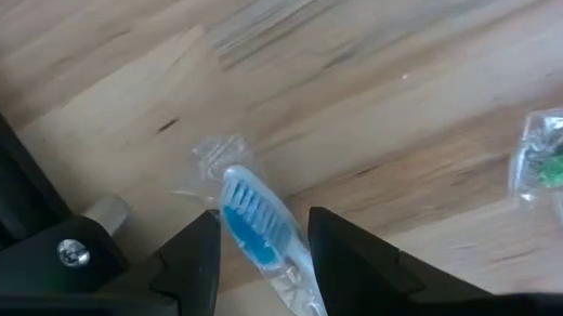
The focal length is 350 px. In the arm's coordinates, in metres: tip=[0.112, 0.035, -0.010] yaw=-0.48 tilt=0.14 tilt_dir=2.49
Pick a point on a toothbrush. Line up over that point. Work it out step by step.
Toothbrush: pixel (259, 218)
Spot straight below the gripper: (268, 221)
Offset right in the image ≈ -0.002 m
Offset up in the image ≈ 0.004 m
Image right, in the arm's axes = (cos(yaw), sin(yaw)) = (cos(-0.48), sin(-0.48)) = (0.887, -0.462)
Image up, in the arm's axes = (-sin(yaw), cos(yaw)) = (0.462, 0.887)
Move = offset right * image right + offset up * image up = -0.002 * (0.887, -0.462) + 0.004 * (0.462, 0.887) = (0.000, 0.004) m
New position = tip + move = (0.112, 0.035) + (0.000, 0.004) = (0.112, 0.039) m
Distance to move = sqrt(0.000^2 + 0.004^2) = 0.004 m
Already lined up (within 0.02 m)? 0.004 < 0.02, so yes
